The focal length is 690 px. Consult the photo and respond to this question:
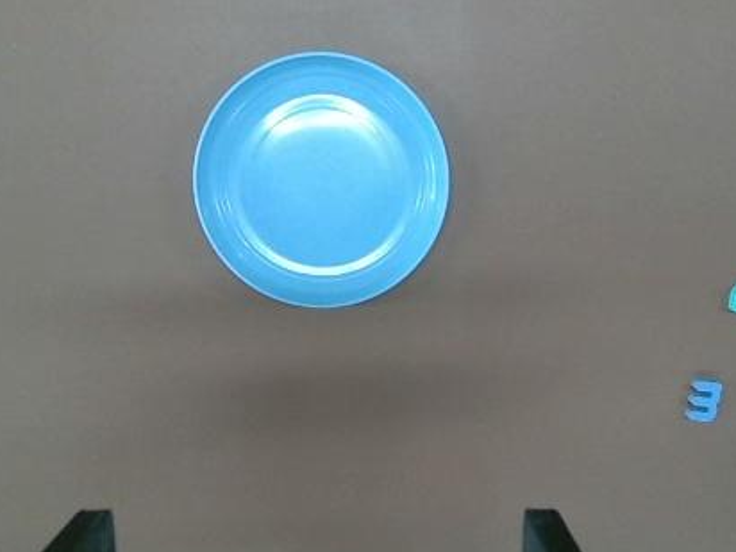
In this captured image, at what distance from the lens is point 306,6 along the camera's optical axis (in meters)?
0.53

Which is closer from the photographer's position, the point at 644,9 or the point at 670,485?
the point at 644,9

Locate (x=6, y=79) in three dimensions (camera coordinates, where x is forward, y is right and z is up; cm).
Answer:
(53.3, -28.3, 15.4)

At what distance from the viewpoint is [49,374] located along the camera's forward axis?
58.0 centimetres

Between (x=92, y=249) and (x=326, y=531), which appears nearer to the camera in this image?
(x=92, y=249)

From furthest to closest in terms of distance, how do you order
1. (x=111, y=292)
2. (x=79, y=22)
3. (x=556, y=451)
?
(x=556, y=451) > (x=111, y=292) > (x=79, y=22)

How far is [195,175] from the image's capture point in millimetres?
528

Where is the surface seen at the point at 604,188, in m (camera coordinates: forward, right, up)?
(0.567, 0.194, 0.072)

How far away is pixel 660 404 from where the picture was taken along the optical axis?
60.5 cm

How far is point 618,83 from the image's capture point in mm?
551

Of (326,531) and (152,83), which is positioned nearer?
(152,83)

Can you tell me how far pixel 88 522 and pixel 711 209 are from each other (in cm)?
56.2

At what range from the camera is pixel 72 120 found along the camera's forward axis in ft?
1.77

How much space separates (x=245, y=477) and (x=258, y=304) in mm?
155

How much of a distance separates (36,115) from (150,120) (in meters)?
0.09

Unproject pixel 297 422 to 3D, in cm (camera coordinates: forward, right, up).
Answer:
(59.5, -6.0, -12.5)

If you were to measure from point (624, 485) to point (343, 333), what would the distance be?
28.6 centimetres

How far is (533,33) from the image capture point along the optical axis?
1.775 ft

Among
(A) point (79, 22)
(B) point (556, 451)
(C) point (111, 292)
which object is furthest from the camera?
(B) point (556, 451)

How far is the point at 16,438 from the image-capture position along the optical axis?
1.933 ft

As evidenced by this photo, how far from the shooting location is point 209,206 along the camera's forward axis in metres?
0.54

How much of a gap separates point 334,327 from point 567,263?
0.659 ft

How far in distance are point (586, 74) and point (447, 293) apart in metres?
0.21
